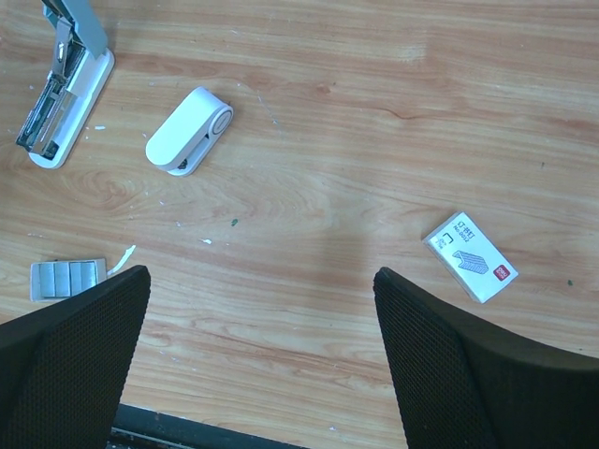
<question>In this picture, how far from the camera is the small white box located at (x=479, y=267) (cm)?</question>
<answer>Roughly 26.1 centimeters.</answer>
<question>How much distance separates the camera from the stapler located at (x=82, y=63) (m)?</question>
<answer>Roughly 0.288 meters.</answer>
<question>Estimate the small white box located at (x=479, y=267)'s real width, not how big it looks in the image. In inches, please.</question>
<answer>Roughly 1.3 inches.</answer>
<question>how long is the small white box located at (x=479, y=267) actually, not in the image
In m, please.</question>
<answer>Roughly 0.056 meters.</answer>
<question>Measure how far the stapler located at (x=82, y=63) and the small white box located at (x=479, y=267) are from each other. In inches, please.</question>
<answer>Roughly 12.2 inches.</answer>
